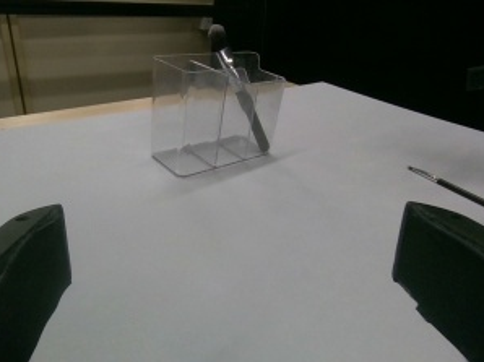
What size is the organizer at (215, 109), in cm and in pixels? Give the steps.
Actual size ≈ 13.1 cm
Edges: (153, 114), (276, 114)
Size in pixels = 276 - 153 = 123 px
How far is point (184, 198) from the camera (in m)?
0.31
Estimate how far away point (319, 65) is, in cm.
127.6
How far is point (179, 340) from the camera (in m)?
0.19
